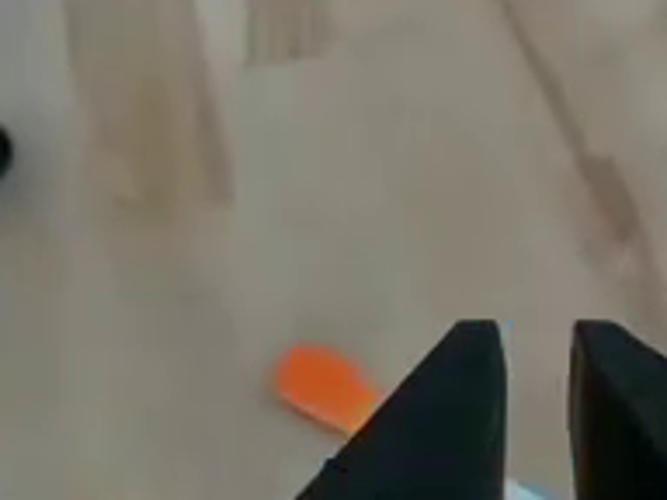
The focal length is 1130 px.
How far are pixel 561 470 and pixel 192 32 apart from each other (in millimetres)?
188

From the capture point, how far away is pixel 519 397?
0.959 ft

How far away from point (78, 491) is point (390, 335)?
0.088 meters

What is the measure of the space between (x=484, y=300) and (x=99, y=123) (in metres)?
0.135

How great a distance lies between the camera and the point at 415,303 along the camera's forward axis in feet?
1.021

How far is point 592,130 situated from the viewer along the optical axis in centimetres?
33.5

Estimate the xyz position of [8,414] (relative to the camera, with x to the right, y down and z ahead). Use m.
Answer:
(-0.084, 0.043, 0.309)

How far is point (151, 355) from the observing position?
31.3cm

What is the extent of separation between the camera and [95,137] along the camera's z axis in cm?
35.6

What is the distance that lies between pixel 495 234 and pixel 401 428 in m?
0.242

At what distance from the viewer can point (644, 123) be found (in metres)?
0.333

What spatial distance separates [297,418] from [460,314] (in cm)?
5.2

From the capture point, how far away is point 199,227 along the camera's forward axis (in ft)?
1.095

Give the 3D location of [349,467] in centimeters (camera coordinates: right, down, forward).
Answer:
(0.1, 1.4, 7.6)

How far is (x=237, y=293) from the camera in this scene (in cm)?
32.0

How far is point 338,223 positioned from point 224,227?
0.109 feet

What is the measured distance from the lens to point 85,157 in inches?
13.88

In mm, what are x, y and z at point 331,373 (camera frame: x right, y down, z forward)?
(0, 32, 301)
